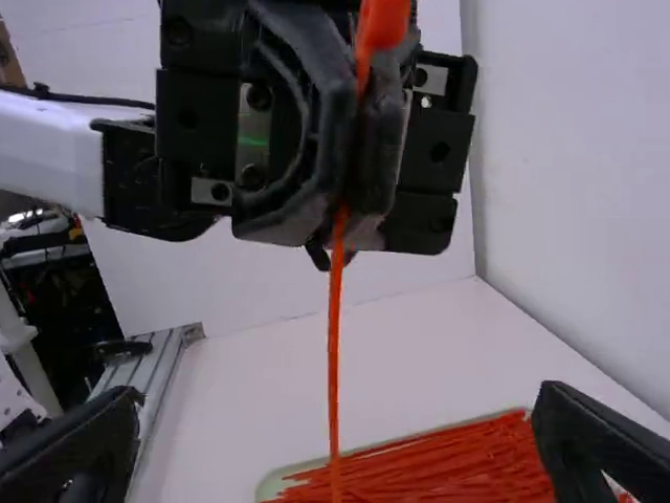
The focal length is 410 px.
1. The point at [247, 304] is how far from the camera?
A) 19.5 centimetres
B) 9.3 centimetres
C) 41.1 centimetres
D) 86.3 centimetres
D) 86.3 centimetres
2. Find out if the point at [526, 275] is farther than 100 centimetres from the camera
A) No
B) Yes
A) No
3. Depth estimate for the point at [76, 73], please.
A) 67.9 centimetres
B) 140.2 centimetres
A) 67.9 centimetres
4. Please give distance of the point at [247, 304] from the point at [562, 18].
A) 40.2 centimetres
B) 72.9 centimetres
B) 72.9 centimetres
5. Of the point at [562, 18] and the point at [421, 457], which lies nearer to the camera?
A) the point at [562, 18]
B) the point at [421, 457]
B) the point at [421, 457]
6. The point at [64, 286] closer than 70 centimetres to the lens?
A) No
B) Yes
A) No
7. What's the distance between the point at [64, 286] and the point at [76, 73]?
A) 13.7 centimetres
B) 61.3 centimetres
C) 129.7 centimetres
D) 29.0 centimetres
C) 129.7 centimetres
